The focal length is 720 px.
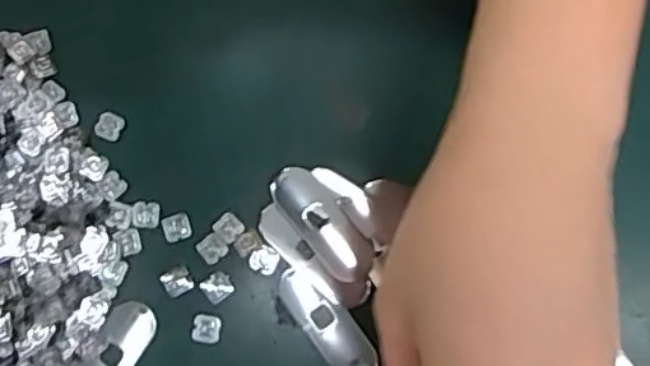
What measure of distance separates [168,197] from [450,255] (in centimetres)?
11.9

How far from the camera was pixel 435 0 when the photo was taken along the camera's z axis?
12.03 inches

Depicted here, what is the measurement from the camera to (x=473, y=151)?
0.22 metres

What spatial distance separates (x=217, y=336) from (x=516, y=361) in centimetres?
12.2

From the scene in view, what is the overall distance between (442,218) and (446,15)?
0.375 feet

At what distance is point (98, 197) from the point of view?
281 mm

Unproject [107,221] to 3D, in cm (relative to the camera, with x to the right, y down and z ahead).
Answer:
(-8.7, 1.5, 28.1)

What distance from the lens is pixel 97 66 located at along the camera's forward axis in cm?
28.8

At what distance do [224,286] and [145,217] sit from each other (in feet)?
0.14

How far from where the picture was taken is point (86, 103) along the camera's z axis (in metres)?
0.28

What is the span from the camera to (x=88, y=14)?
288mm

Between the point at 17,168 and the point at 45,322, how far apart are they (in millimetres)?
60

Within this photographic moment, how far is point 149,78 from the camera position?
0.29 m

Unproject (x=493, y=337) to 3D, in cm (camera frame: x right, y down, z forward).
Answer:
(4.4, 4.1, 21.0)

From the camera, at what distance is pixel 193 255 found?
0.29 meters

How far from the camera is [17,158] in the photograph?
27.5cm

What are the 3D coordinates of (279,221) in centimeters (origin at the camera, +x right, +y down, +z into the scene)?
(-1.9, 1.5, 29.1)

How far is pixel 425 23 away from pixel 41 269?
18.5 centimetres
